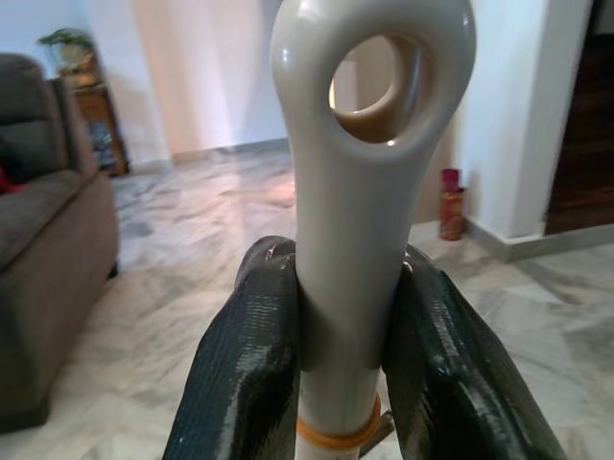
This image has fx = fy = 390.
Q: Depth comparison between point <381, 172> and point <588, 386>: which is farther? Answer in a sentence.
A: Of point <381, 172> and point <588, 386>, the camera is farther from point <588, 386>.
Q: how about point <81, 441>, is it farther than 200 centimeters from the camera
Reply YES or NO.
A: NO
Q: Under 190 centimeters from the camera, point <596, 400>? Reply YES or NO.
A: YES
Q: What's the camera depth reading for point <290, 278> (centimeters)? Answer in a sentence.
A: The estimated depth of point <290, 278> from the camera is 7.4 centimeters.
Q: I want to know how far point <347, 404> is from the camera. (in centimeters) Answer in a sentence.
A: Along the camera's viewing axis, point <347, 404> is 8.9 centimeters out.
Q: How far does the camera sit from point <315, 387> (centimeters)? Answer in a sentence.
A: Point <315, 387> appears at a camera distance of 8.6 centimeters.
